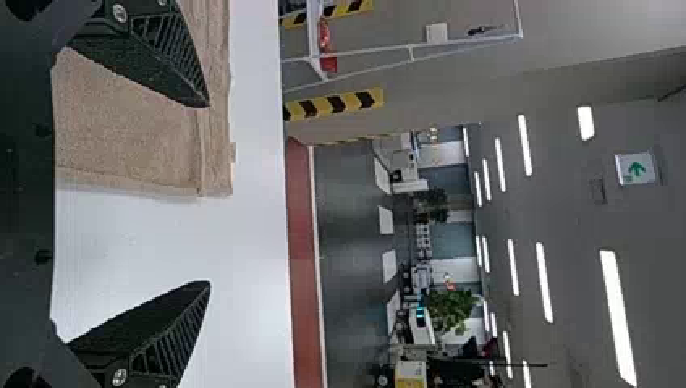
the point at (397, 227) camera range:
9.24 m
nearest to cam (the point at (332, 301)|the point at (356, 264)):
The point at (332, 301)
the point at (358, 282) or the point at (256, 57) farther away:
The point at (358, 282)
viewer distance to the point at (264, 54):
0.56 m
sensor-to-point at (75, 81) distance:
0.25 m
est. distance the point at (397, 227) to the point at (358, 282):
4.82 m
